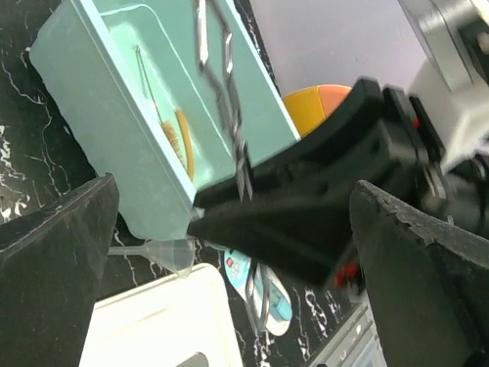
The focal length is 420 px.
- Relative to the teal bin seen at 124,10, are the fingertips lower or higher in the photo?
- lower
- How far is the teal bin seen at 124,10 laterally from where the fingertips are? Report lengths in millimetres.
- 137mm to the left
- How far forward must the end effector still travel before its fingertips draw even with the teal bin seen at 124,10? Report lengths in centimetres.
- 37.2cm
